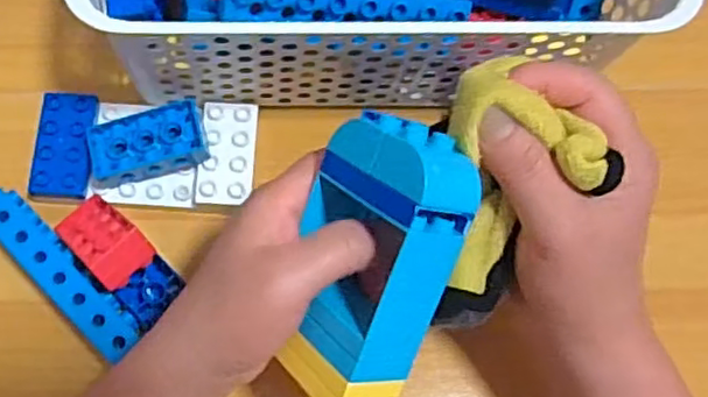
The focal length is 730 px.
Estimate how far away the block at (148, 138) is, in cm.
41.0
